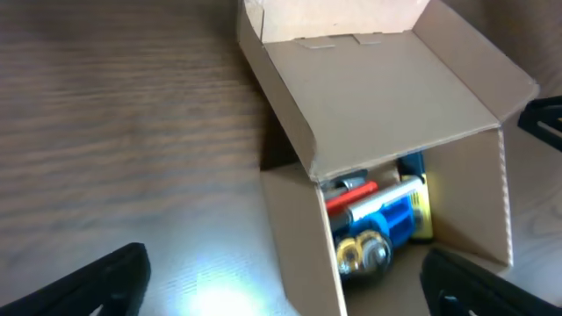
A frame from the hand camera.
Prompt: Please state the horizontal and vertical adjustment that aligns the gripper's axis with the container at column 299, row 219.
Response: 0.5 in right, then 2.3 in down

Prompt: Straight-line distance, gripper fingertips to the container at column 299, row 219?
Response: 4.5 in

